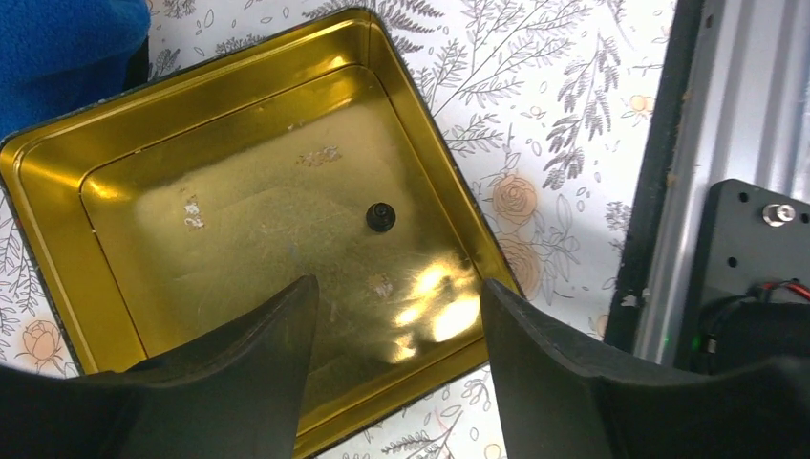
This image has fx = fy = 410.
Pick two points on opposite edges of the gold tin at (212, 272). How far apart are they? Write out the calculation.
Actual span ≈ 17.4 cm
Opposite edges: (69, 336), (455, 165)
Apparent span = sqrt((455 - 69)^2 + (336 - 165)^2) = 422 px
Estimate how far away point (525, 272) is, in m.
0.230
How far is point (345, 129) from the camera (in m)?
0.227
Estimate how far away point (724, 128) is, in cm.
25.6
